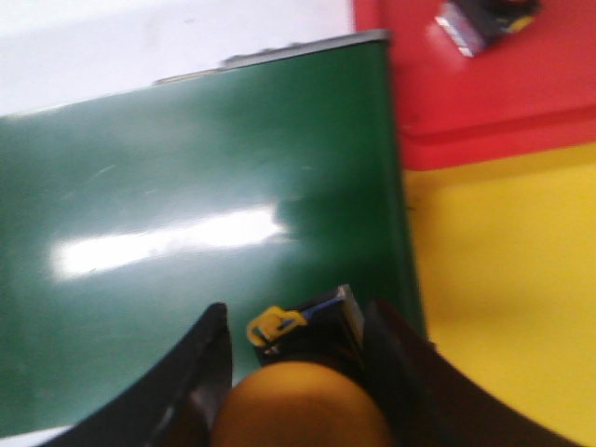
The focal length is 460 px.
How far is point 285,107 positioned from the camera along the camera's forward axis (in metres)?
0.22

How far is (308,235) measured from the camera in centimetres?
21.6

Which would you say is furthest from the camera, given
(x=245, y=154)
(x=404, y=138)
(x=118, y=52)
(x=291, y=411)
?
(x=118, y=52)

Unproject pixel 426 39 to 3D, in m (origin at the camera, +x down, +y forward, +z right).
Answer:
(-0.106, 0.283, 0.080)

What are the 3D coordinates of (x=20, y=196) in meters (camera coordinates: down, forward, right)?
(-0.007, 0.220, -0.130)

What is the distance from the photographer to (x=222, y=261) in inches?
8.54

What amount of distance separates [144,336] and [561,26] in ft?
0.97

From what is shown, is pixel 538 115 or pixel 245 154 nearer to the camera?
pixel 245 154

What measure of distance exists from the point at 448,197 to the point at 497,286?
6.0 centimetres

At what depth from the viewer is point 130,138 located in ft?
0.72

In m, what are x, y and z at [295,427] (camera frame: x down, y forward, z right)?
(0.040, 0.085, 0.000)

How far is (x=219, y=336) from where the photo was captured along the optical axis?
0.313ft

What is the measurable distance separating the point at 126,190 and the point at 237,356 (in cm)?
9.4

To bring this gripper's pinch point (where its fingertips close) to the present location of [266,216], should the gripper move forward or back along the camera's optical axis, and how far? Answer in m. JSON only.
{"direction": "forward", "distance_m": 0.100}

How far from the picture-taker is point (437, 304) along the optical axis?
0.915 feet

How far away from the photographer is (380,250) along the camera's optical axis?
0.21 m

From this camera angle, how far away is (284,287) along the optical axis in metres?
0.22

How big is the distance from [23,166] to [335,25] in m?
0.19

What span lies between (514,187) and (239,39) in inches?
7.54

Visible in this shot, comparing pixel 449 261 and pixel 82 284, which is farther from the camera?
pixel 449 261

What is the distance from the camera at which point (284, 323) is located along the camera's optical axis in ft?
0.46

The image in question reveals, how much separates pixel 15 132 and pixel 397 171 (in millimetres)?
182

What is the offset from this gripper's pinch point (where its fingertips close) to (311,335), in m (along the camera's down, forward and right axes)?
(0.004, 0.019, 0.002)

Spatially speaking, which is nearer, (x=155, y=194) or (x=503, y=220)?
(x=155, y=194)

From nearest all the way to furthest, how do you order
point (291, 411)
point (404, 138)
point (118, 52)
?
point (291, 411) < point (404, 138) < point (118, 52)

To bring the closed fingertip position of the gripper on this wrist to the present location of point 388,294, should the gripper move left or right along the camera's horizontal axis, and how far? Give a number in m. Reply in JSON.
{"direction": "right", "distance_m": 0.041}

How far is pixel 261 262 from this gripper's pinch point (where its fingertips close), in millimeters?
102
